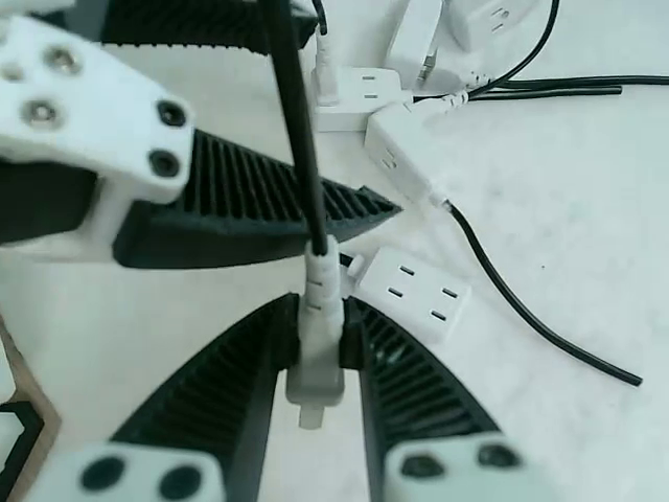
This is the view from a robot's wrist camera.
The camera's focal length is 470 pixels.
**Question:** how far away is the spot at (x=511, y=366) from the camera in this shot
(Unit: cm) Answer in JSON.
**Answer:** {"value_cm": 22.2}

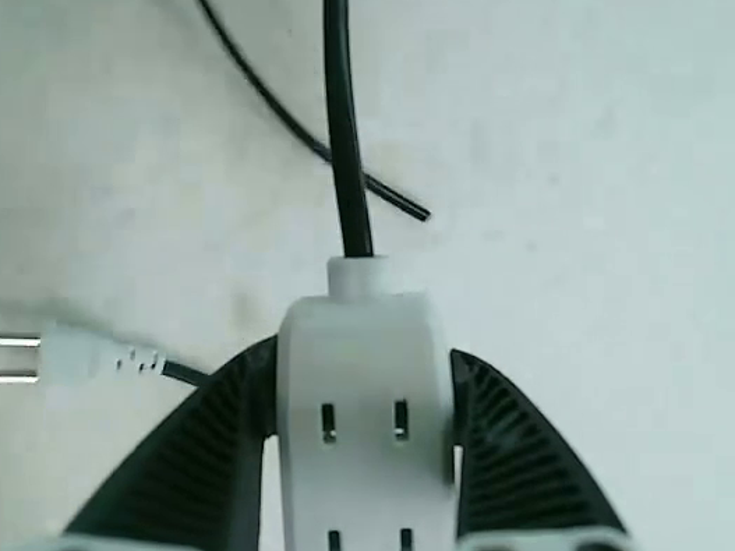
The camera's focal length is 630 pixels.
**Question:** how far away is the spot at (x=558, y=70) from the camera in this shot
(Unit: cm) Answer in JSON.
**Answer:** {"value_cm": 22.3}

